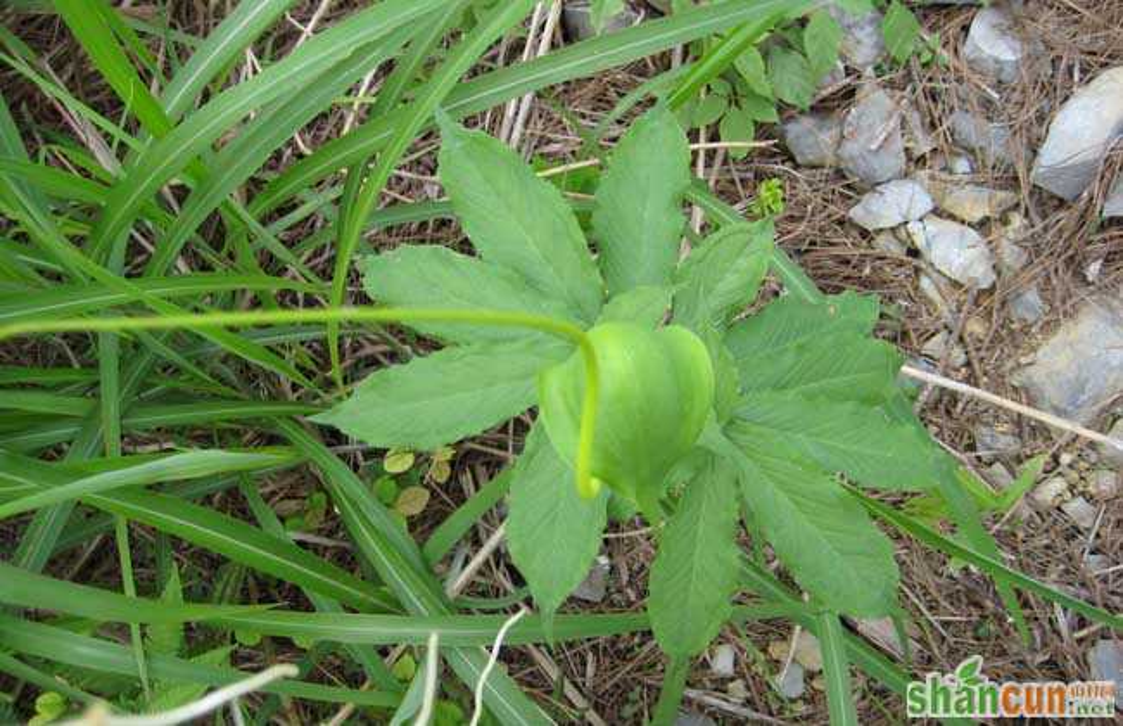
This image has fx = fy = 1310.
[INFO] width across the small stone near (873, 140): 44 mm
[INFO] camera-nearest of the small stone near (873, 140) and the green spathe: The green spathe
[INFO] grip width for the green spathe: 63 mm
[INFO] measured distance the small stone near (873, 140) to the green spathe near (633, 405): 557 mm
[INFO] the small stone near (873, 140) longest visible dimension: 67 mm
